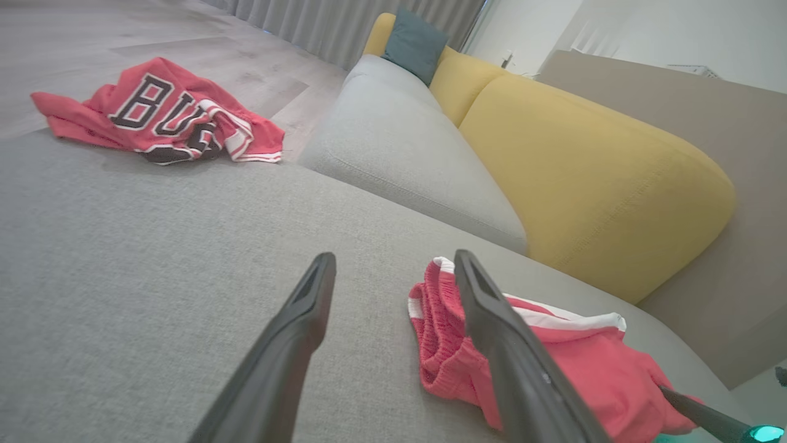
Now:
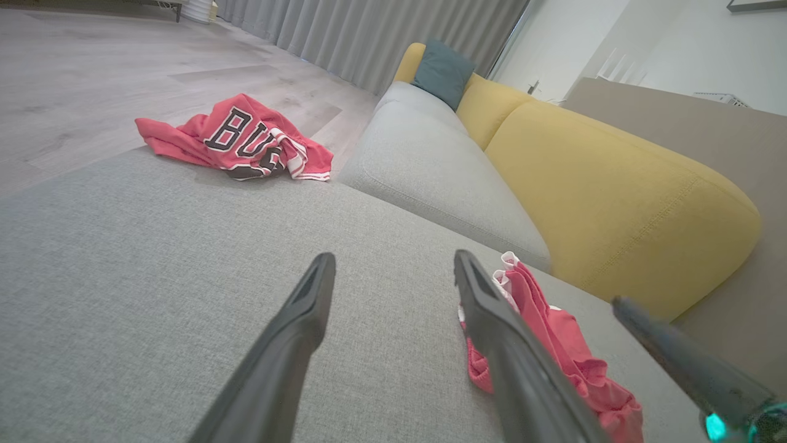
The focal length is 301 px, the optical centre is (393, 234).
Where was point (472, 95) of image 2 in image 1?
[445, 69]
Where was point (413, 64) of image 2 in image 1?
[383, 36]
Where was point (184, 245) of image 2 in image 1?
[73, 253]
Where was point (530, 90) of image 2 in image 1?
[504, 63]
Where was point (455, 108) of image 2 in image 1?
[428, 83]
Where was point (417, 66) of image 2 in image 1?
[388, 38]
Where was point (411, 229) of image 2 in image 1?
[377, 216]
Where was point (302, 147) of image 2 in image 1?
[246, 123]
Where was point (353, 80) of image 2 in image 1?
[321, 54]
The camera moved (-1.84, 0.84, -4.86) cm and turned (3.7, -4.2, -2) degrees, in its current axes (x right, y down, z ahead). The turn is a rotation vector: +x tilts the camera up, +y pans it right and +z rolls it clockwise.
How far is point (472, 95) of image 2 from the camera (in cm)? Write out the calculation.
Same point in image 1: (445, 69)
Lens distortion: small
Corrected for the turn = (445, 69) rotated by (-3.7, 4.2, 2) degrees = (471, 93)
Disparity in y = 93 − 95 = -2 px, too small to triangulate
Depth ≈ 234.1 cm
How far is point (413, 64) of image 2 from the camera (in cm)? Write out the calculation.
Same point in image 1: (383, 36)
Lens distortion: small
Corrected for the turn = (383, 36) rotated by (-3.7, 4.2, 2) degrees = (411, 63)
Disparity in x = 411 − 413 = -2 px, too small to triangulate
Depth ≈ 257.0 cm
